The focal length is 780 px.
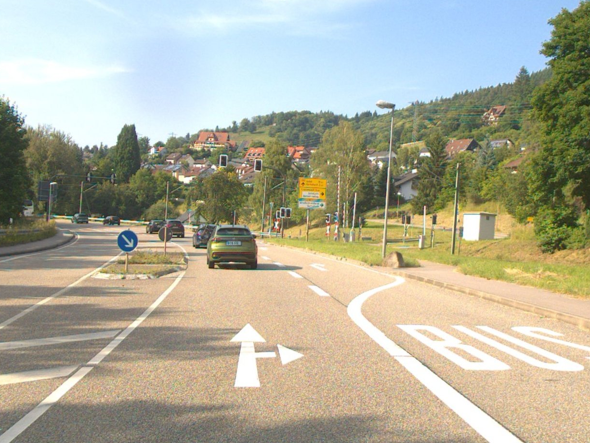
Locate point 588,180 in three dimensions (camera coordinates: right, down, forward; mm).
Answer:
(21708, -2877, 57585)

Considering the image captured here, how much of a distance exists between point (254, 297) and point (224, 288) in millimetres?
2295

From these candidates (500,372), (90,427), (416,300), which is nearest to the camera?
(90,427)

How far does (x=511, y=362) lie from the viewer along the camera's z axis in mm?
9461

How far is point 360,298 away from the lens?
1749 cm

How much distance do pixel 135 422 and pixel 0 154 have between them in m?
56.6

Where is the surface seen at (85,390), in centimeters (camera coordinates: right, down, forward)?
(-203, 156, 750)

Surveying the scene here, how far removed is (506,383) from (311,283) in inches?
545

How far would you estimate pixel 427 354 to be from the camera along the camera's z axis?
9936 millimetres

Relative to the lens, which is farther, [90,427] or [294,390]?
[294,390]

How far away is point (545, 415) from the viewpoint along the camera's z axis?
6.68 meters

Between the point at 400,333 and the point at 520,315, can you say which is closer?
the point at 400,333

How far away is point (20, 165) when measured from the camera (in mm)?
59695

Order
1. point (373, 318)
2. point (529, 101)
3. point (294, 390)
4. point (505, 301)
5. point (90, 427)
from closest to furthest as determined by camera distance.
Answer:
point (90, 427)
point (294, 390)
point (373, 318)
point (505, 301)
point (529, 101)

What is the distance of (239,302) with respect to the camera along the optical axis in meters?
16.2

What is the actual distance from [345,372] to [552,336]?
467 cm

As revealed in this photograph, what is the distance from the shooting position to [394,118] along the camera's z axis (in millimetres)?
33406

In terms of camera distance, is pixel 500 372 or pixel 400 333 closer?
pixel 500 372

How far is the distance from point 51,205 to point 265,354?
70180mm

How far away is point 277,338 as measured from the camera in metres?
11.0

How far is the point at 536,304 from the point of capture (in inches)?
609

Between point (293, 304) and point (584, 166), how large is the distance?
42274 mm

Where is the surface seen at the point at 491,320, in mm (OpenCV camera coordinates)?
(3457, 1663, 13638)
